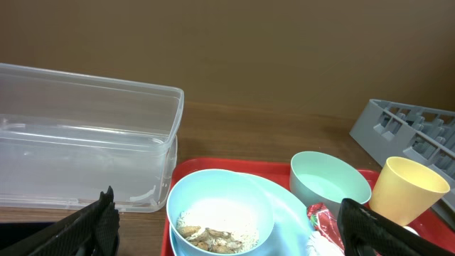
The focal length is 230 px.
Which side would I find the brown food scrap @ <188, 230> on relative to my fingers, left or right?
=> left
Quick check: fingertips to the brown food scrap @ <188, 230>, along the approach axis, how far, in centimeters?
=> 10.9 cm
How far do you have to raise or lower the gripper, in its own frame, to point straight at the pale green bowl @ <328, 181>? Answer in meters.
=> down 0.190 m
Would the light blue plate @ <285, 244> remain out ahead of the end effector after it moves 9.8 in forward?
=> no
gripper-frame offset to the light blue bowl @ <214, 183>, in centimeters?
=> left 1.8 cm, then down 13.3 cm, then forward 17.8 cm
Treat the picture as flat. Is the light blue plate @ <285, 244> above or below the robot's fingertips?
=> below
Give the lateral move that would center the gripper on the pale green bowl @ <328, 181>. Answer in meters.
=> right 0.177 m
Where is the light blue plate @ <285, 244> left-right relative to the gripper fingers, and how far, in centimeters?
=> right 7.2 cm
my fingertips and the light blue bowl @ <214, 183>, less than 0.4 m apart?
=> yes
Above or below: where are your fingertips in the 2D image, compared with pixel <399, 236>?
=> above
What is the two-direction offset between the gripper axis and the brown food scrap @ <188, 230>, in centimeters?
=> left 4.3 cm, then down 14.2 cm
